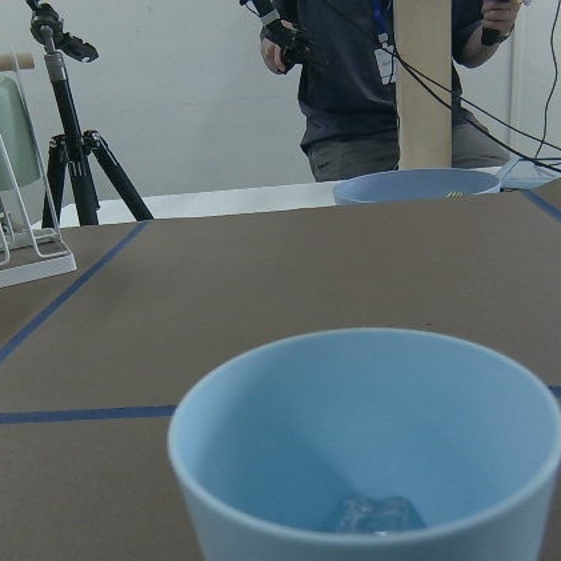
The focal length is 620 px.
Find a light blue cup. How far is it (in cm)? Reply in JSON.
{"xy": [312, 420], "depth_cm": 15.9}
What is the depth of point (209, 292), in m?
0.451
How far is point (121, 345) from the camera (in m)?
0.378
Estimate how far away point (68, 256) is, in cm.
52.6
